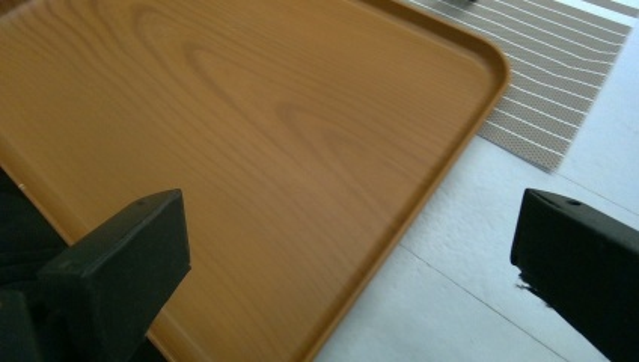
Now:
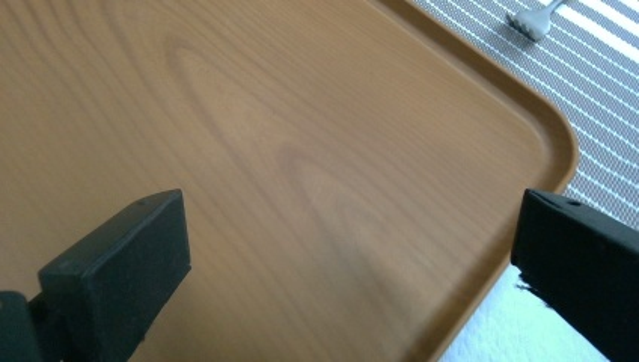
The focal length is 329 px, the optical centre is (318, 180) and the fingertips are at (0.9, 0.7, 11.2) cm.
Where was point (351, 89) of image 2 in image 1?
[328, 57]
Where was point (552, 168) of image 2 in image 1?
[494, 88]
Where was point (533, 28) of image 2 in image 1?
out of view
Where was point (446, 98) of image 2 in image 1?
[404, 52]
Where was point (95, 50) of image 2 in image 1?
[134, 60]
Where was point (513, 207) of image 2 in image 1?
[464, 120]
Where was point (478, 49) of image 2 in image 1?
[424, 11]
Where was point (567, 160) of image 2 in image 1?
[501, 80]
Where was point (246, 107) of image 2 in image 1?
[249, 81]
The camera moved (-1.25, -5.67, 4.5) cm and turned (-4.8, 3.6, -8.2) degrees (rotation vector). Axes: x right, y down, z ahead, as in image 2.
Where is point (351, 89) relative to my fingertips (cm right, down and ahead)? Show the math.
In image 1: (328, 57)
Lens distortion: small
With the camera's turn undone = (328, 57) rotated by (4.8, -3.6, 8.2) degrees = (327, 26)
Parallax in y = 26 - 89 = -63 px
Pixels from centre = 26 - 180 = -154 px
Depth = (focal length × move down - pixels from centre × move ahead) / parallax = (329 × (-5.67) - (-154) × 4.5) / (-63) = (-1865.43 - (-693)) / (-63) = -1172.43 / (-63) = 18.6 cm
Right of the camera = (x - centre x) × depth / focal length = (351 - 318) × 18.6 / 329 = 1.9 cm
Down from the camera = (y - centre y) × depth / focal length = (89 - 180) × 18.6 / 329 = -5.1 cm
From the fingertips = (right, down, depth) - fingertips = (1.9, -5.1, 18.6) - (0.9, 0.7, 11.2) = (1.0, -5.8, 7.4) cm
Between the fingers? no
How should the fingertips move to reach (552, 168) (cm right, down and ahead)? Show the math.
In image 1: (494, 88)
Lens distortion: small
With the camera's turn undone = (494, 88) rotated by (4.8, -3.6, 8.2) degrees = (485, 86)
Parallax in y = 86 - 168 = -82 px
Pixels from centre = 86 - 180 = -94 px
Depth = (focal length × move down - pixels from centre × move ahead) / parallax = (329 × (-5.67) - (-94) × 4.5) / (-82) = (-1865.43 - (-423)) / (-82) = -1442.43 / (-82) = 17.6 cm
Right of the camera = (x - centre x) × depth / focal length = (552 - 318) × 17.6 / 329 = 12.5 cm
Down from the camera = (y - centre y) × depth / focal length = (168 - 180) × 17.6 / 329 = -0.6 cm
From the fingertips = (right, down, depth) - fingertips = (12.5, -0.6, 17.6) - (0.9, 0.7, 11.2) = (11.6, -1.3, 6.4) cm
Between the fingers? no
